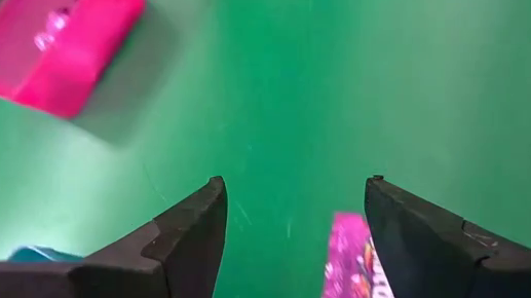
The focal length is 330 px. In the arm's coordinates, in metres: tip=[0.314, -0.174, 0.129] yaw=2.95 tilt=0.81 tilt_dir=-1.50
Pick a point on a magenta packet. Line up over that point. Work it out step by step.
Magenta packet: at (355, 269)
Going straight down, the gripper lands at: (335, 240)
Error right in the image ~ 0.012 m
Error up in the image ~ -0.019 m
Image right, in the arm's axes = (cos(yaw), sin(yaw)) = (cos(2.95), sin(2.95)) = (-0.982, 0.190)
Image up, in the arm's axes = (-sin(yaw), cos(yaw)) = (-0.190, -0.982)
Move = error right * image right + error up * image up = 0.012 * (-0.982, 0.190) + (-0.019) * (-0.190, -0.982) = (-0.008, 0.021) m
Goal = tip + move = (0.314, -0.174) + (-0.008, 0.021) = (0.306, -0.153) m
Distance to move = sqrt((-0.008)**2 + 0.021**2) = 0.022 m
Lined up to begin with (within 0.02 m)? 0.022 >= 0.02, so no
